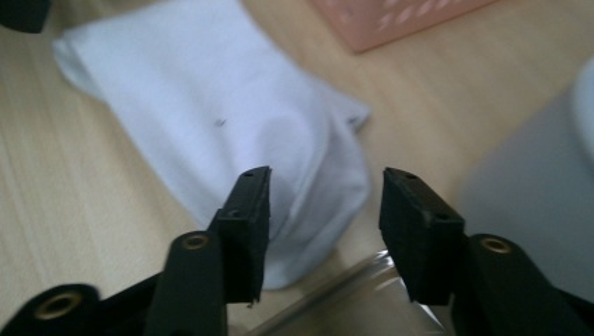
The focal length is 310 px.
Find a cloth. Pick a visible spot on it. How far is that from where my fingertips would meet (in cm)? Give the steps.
Where the fingertips would meet: at (320, 185), depth: about 11.2 cm
Cloth: at (223, 112), depth: about 14.0 cm
Forward = object depth - fingertip depth = 14.0 - 11.2 = 2.8 cm
Right of the fingertips: about -4.3 cm
Down from the fingertips: about -3.2 cm
Distance = sqrt(forward^2 + right^2 + down^2) = sqrt(2.8^2 + (-4.3)^2 + (-3.2)^2) = 6.0 cm
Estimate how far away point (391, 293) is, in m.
0.129
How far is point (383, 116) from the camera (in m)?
0.166
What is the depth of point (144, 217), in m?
0.136
